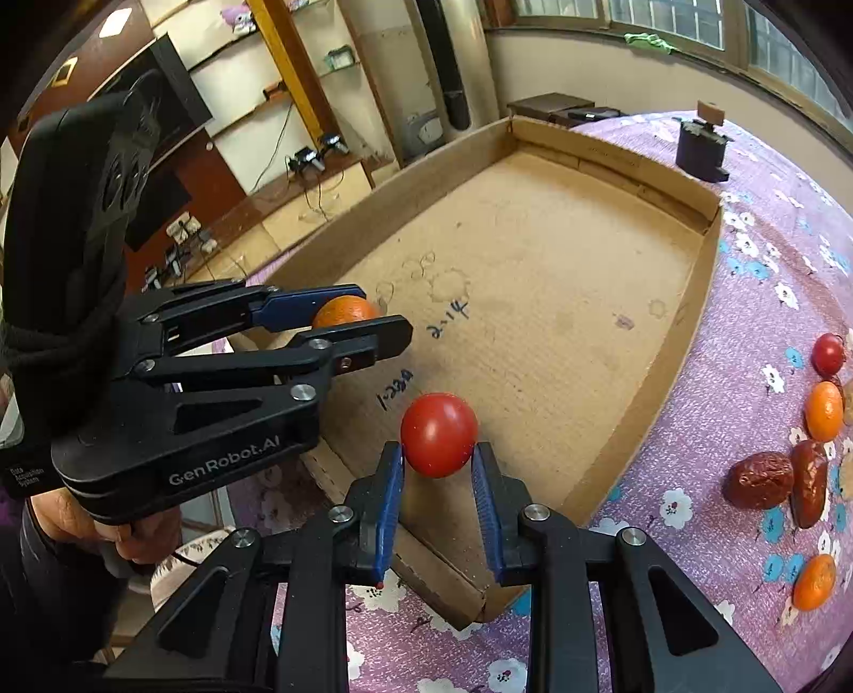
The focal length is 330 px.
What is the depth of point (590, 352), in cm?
15.7
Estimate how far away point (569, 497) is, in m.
0.128
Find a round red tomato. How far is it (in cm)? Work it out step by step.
Position in the image: (440, 424)
Endpoints: (439, 393), (439, 477)
Size in the image = 477 - 393 = 84 px
Real size ~ 3.1 cm
Depth = focal length * real size / size in the image = 330 * 3.1 / 84 = 12.2 cm
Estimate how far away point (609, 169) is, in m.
0.214
